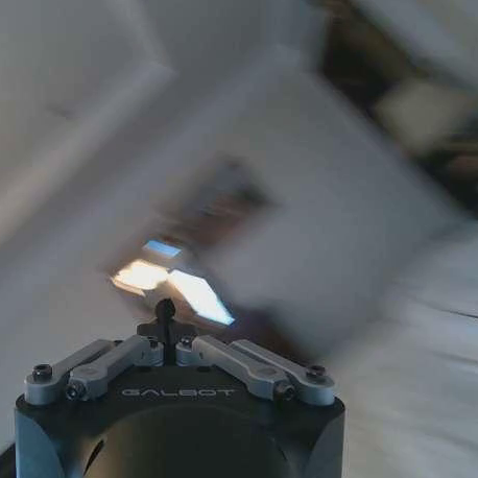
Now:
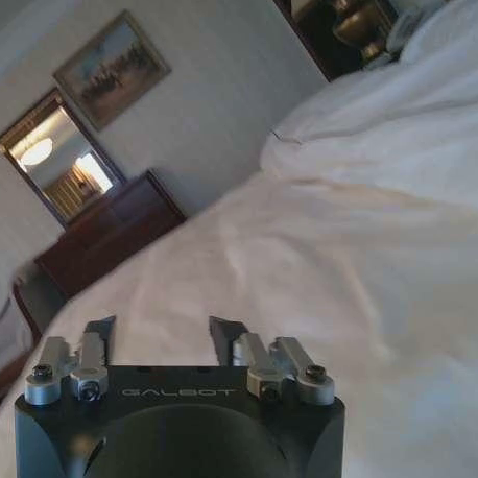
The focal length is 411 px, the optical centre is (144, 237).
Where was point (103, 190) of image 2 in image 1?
[210, 316]
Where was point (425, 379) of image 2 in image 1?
out of view
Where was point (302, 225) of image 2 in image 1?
out of view
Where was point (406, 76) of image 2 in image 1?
out of view
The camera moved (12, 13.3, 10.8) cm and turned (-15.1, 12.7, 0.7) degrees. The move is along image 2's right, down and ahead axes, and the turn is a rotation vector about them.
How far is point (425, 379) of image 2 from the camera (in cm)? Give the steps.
In image 1: out of view, so can't triangulate
Depth ~ 31.8 cm
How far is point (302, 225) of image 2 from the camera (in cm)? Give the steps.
In image 1: out of view, so can't triangulate
Depth ~ 71.5 cm
